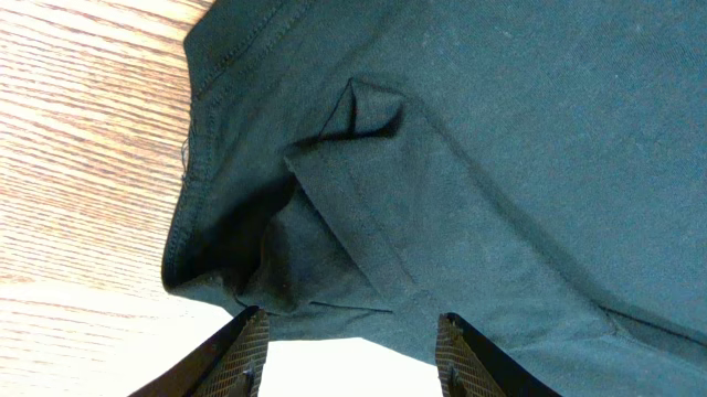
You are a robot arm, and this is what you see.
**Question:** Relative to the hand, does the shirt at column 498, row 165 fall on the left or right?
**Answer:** Confirmed: right.

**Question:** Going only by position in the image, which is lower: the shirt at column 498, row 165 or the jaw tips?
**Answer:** In the image, the jaw tips appear lower than the shirt at column 498, row 165.

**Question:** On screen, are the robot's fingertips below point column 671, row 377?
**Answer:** No.

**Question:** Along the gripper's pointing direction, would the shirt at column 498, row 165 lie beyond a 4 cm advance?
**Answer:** yes

